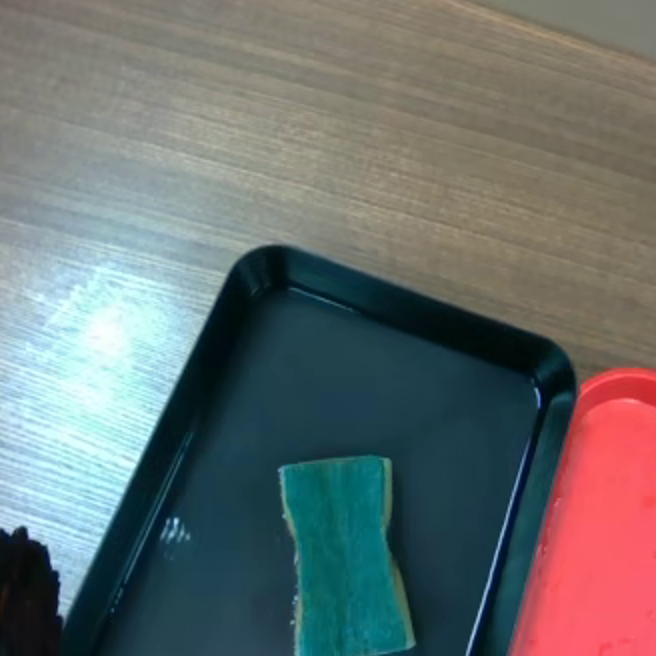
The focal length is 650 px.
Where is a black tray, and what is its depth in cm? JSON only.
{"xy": [345, 367], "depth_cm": 35.9}
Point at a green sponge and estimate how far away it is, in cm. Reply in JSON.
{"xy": [353, 625], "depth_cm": 29.3}
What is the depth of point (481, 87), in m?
0.43
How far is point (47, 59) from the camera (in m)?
0.42
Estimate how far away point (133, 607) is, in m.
0.31
